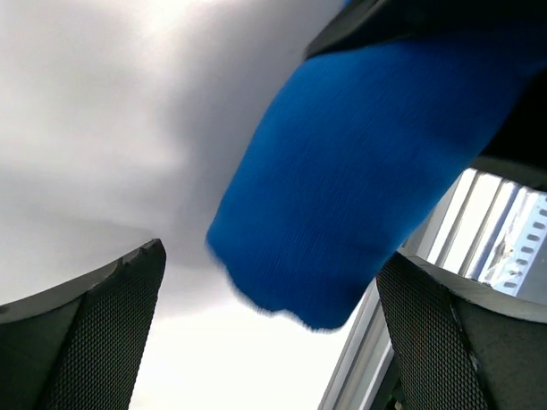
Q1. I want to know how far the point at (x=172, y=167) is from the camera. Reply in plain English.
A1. Maybe 14.2 cm.

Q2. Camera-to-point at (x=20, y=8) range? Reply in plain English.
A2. That's 10.6 cm.

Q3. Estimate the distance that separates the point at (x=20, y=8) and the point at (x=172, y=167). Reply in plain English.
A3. I get 6.9 cm.

